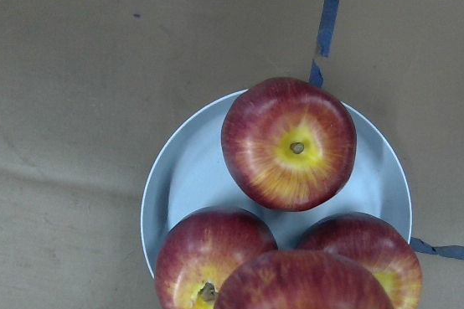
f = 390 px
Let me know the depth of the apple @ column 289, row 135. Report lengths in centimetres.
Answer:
20.5 cm
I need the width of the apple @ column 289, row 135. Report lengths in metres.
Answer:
0.075 m
